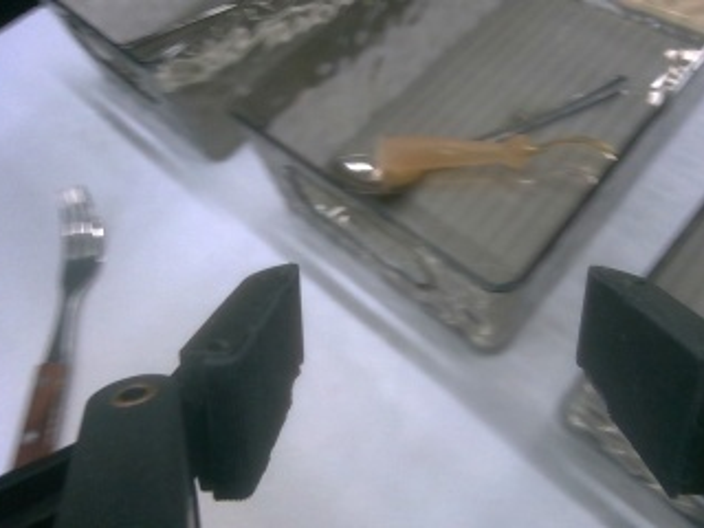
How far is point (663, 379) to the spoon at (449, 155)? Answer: 20.1 centimeters
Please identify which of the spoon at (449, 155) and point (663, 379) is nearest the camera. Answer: Point (663, 379)
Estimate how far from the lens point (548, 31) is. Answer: 30.8 centimeters
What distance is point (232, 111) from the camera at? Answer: 21.6 centimeters
